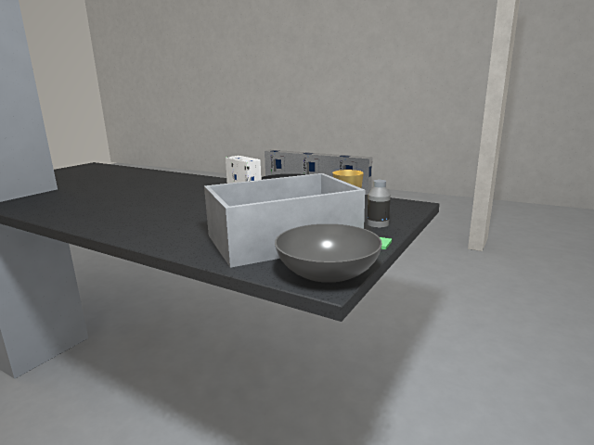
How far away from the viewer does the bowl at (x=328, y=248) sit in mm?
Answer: Depth: 834 millimeters.
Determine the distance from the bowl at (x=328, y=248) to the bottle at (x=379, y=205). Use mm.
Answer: Estimated: 226 millimeters.
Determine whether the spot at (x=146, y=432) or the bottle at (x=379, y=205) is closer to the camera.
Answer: The bottle at (x=379, y=205), I think.
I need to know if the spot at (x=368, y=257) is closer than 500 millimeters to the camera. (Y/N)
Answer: N.
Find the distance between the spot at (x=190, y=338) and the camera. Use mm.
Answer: Somewhere near 1641 millimeters.
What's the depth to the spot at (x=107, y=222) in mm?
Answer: 1090 millimeters.
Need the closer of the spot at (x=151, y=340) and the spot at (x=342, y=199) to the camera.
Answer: The spot at (x=342, y=199) is closer to the camera.
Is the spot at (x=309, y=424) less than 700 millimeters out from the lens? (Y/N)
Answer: N.
